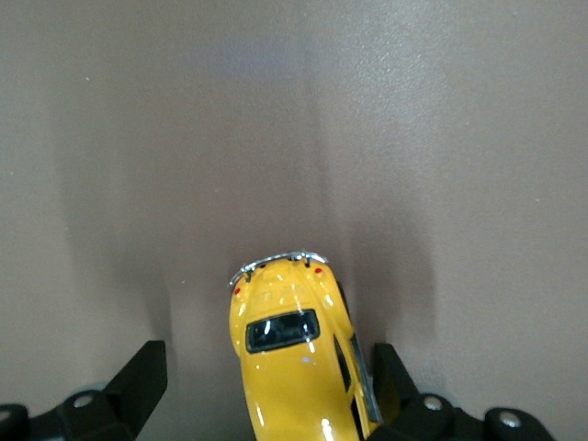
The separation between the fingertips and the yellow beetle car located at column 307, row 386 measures 5.0 cm.
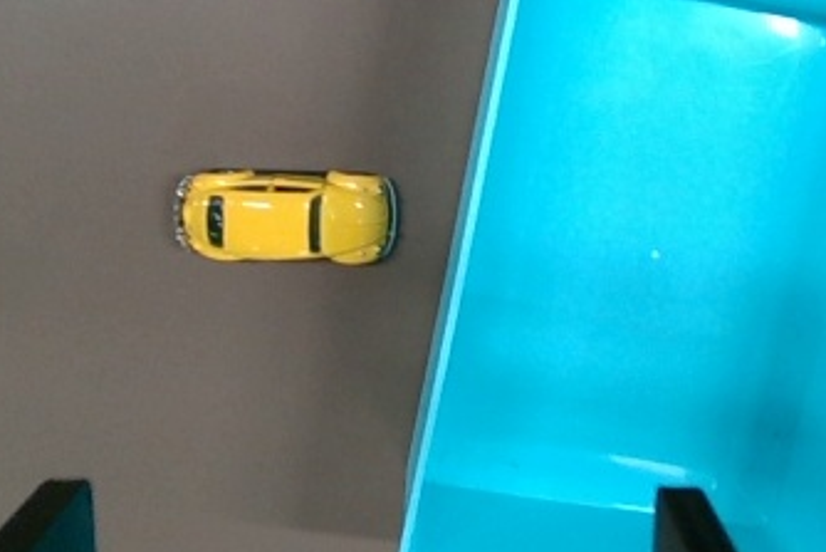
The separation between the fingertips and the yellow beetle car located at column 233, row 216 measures 32.5 cm.
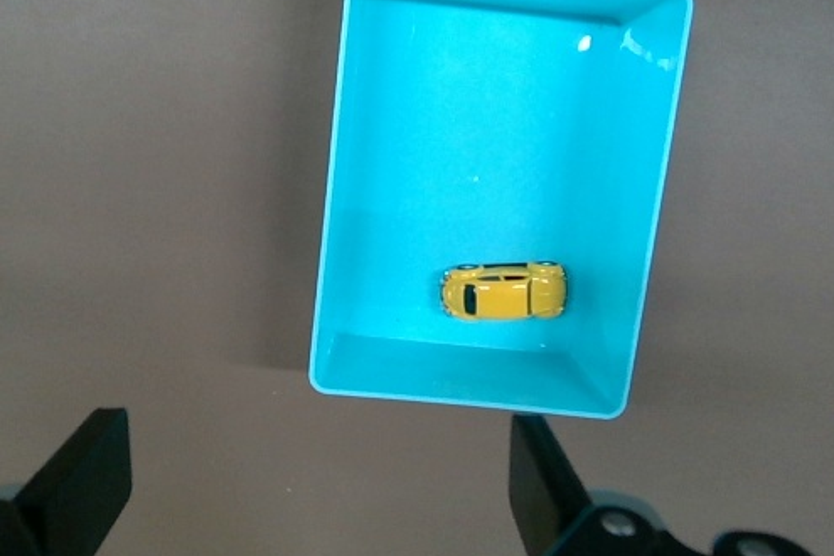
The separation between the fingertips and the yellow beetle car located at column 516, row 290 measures 40.4 cm.
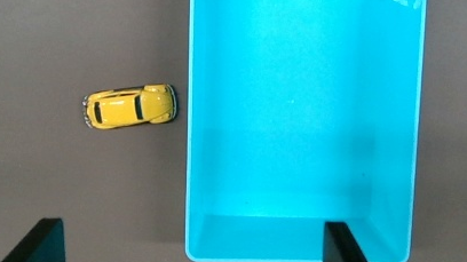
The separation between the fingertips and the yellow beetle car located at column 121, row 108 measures 37.5 cm.
